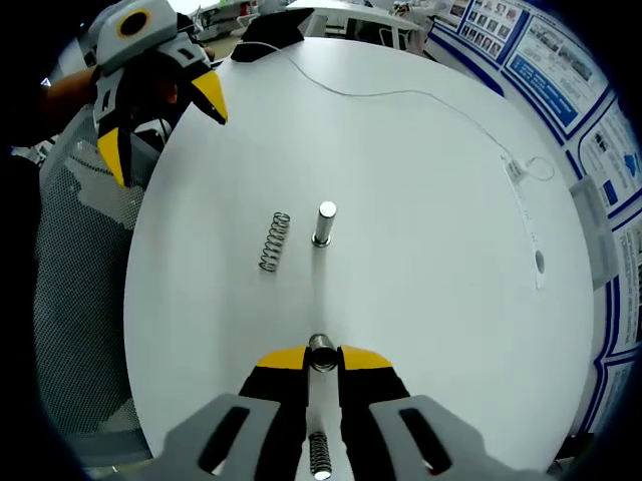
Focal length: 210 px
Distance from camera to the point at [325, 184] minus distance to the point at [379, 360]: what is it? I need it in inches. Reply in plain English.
Subtracting the depth of the point at [379, 360] from that of the point at [325, 184] gives 5.0 inches.
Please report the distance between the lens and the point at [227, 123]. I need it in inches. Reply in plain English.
The camera is separated from the point at [227, 123] by 9.3 inches.
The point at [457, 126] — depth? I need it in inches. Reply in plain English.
The estimated depth of the point at [457, 126] from the camera is 11.3 inches.
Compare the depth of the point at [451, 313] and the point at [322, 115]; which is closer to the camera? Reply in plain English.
Of the point at [451, 313] and the point at [322, 115], nearest the camera position is the point at [451, 313].
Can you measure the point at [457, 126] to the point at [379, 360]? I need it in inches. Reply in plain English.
The distance separating the point at [457, 126] and the point at [379, 360] is roughly 16.0 inches.
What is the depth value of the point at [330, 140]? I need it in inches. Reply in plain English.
From where the picture was taken, the point at [330, 140] is about 9.3 inches away.
